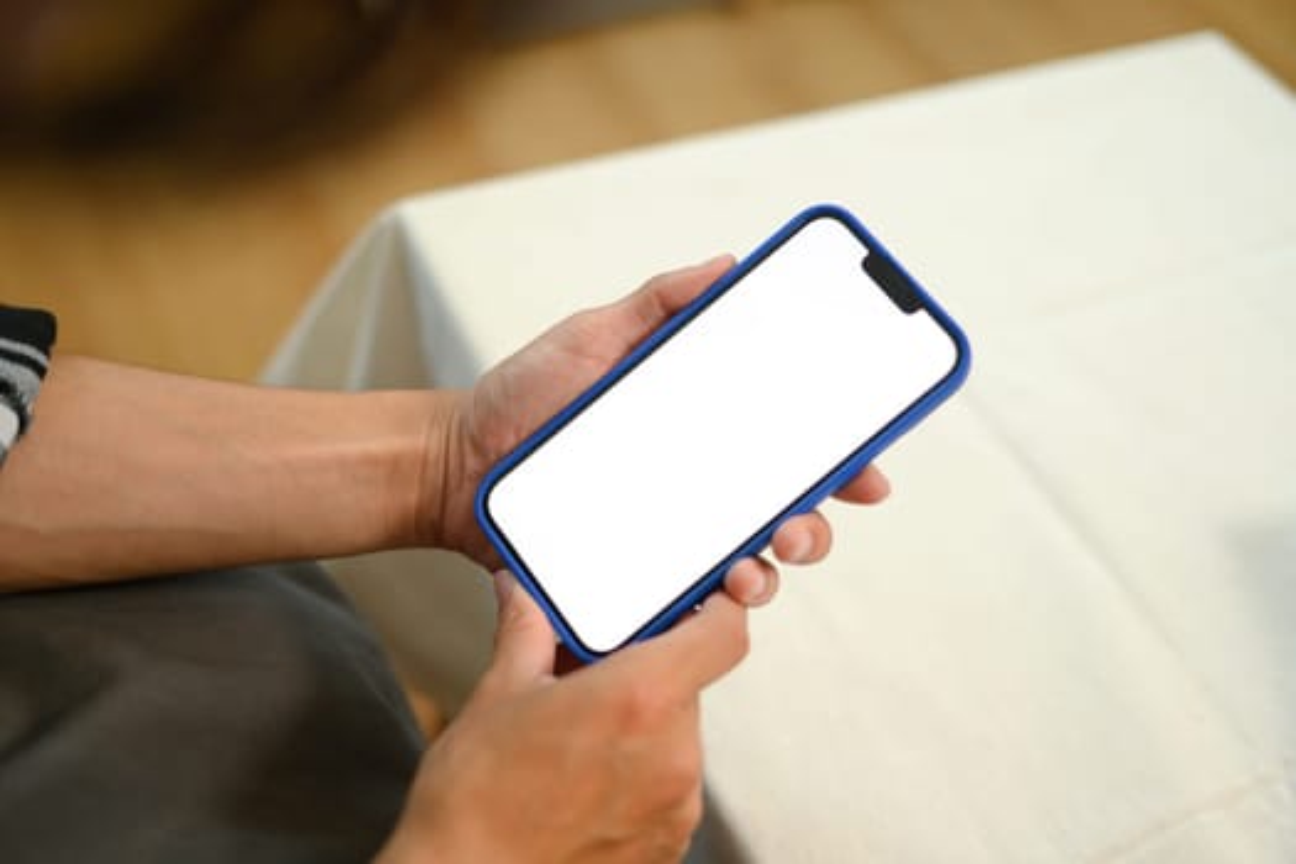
> How far do you reckon the smartphone at pixel (719,433) is from point (1228,583)?
Options: 0.35 m | 0.08 m | 0.17 m | 0.04 m
0.17 m
> Okay, how far behind the blue phone case at pixel (793,507) does point (1240,290) sit?
Options: 0.12 m | 0.07 m
0.12 m
> How far is the smartphone from me, looking through this camera?
Options: 0.26 m | 1.09 m | 0.53 m
0.53 m
> Quick one: depth of point (734,381)?
Options: 2.55 m | 1.17 m | 0.53 m
0.53 m
